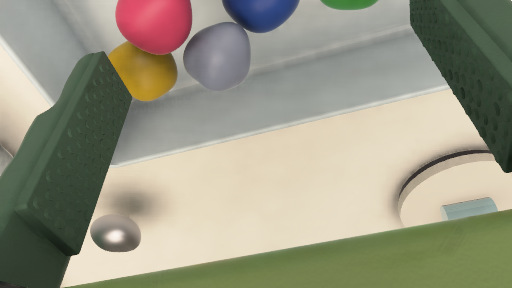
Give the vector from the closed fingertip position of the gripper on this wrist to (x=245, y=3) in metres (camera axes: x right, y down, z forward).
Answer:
(-0.003, -0.016, 0.011)

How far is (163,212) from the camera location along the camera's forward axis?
0.35 metres

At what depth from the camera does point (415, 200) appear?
12.79 inches

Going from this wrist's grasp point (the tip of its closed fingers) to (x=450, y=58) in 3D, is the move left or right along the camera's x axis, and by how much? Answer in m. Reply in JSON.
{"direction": "right", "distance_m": 0.051}

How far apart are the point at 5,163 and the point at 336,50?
0.24 metres

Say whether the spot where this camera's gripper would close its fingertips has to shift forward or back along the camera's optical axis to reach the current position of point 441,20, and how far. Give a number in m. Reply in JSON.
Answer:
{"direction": "back", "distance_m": 0.036}

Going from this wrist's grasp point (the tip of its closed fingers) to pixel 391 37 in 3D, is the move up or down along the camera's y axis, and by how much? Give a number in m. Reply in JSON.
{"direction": "up", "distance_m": 0.025}

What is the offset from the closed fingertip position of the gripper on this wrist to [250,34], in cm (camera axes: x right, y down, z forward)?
(-0.3, -2.7, 9.5)

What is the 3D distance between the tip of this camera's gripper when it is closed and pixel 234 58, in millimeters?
16

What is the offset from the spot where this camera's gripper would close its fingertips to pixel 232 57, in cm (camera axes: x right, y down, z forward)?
(-0.8, 0.4, 1.2)

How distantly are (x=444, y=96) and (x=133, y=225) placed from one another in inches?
9.63

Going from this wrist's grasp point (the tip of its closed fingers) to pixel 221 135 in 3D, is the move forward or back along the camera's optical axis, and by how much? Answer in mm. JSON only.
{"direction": "forward", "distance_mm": 77}

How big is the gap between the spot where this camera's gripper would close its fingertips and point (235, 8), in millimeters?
22

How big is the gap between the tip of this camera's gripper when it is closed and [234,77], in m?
0.02

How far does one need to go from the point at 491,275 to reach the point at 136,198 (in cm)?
32.7

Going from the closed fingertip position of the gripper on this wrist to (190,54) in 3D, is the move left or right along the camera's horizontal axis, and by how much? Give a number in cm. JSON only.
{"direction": "left", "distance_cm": 2.5}

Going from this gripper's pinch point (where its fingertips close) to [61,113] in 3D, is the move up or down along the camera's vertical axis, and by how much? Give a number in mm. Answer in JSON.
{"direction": "down", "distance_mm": 28}

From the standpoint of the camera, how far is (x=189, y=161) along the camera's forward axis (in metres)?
0.31

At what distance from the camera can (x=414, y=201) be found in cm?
32.6

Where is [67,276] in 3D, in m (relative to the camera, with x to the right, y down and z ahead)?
(-0.198, 0.139, 0.426)
